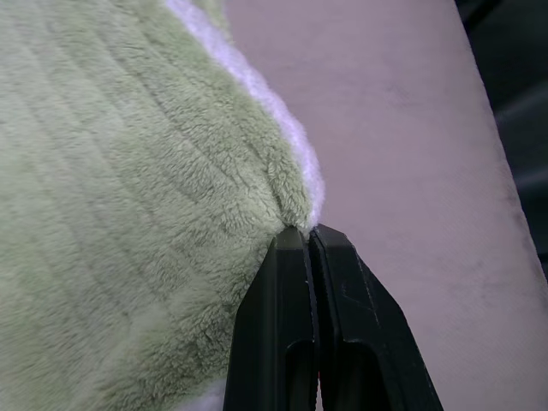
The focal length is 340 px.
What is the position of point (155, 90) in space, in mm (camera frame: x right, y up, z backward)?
(-37, 36, -103)

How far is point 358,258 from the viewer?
7.6cm

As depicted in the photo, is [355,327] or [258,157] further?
[258,157]

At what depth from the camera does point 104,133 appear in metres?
0.104

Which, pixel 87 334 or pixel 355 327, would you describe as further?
pixel 87 334

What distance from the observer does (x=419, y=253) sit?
4.20 inches

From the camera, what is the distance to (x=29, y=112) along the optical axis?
11.0cm

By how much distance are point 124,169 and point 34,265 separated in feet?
0.130

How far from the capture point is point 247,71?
0.107 meters

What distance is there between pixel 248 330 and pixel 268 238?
3.2cm

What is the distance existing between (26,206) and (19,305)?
0.098 feet

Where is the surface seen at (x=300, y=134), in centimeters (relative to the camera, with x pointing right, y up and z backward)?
(0.8, 2.2, -10.2)

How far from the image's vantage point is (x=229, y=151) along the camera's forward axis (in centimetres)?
9.8

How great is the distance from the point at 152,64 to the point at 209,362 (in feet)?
0.289

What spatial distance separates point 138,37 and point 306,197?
7.4cm

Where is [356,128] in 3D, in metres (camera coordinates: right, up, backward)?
(0.027, 0.025, -0.109)

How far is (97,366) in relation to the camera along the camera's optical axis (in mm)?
87

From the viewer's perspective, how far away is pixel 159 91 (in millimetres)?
103

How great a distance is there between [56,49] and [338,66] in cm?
9.5

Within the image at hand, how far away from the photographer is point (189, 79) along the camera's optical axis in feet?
0.338

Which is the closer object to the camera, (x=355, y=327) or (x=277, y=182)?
(x=355, y=327)
